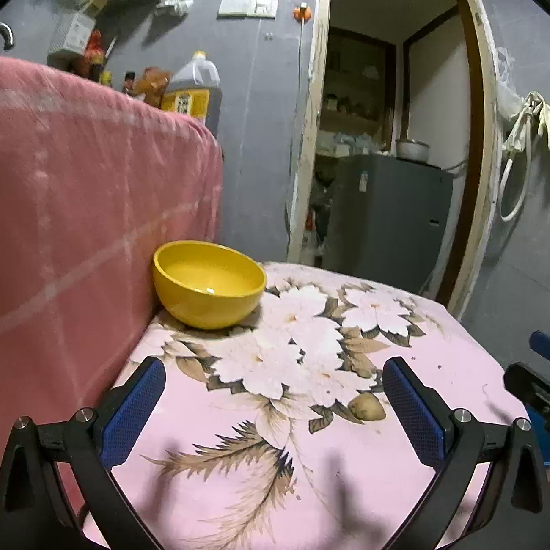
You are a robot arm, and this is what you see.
**Out of the grey appliance and the pink checked cloth seen at <61, 180>, which is closer in?**
Closer: the pink checked cloth

**What would you say the width of the yellow bowl is (metres)?**
I'd say 0.12 m.

